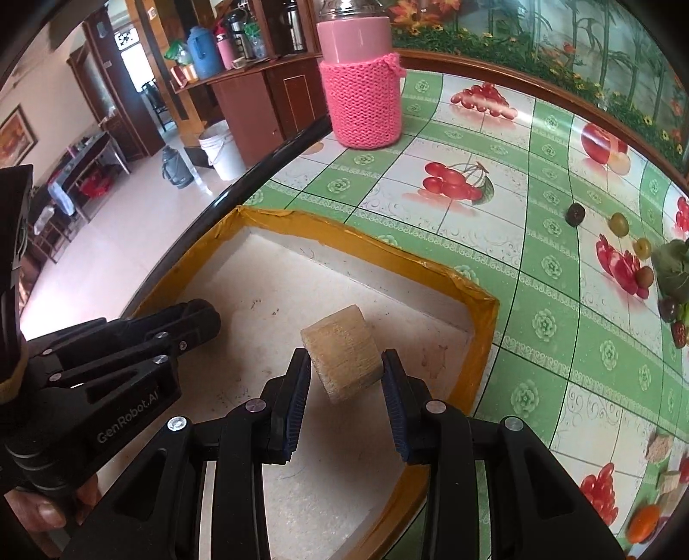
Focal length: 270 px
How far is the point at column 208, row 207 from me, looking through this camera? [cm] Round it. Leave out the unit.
23
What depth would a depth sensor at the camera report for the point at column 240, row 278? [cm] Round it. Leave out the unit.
18
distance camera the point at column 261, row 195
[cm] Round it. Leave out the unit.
23
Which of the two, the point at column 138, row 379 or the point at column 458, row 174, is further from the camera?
point at column 458, row 174
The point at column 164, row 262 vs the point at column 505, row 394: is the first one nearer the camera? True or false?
false
